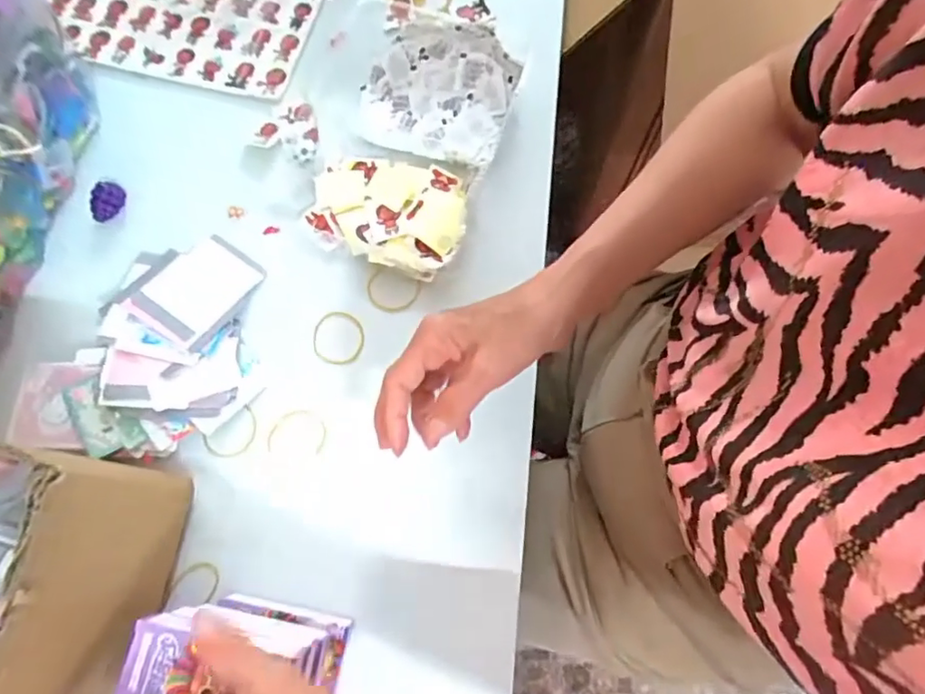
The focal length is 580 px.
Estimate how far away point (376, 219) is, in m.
0.480
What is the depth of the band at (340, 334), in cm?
46.5
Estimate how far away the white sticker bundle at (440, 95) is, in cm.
51.1
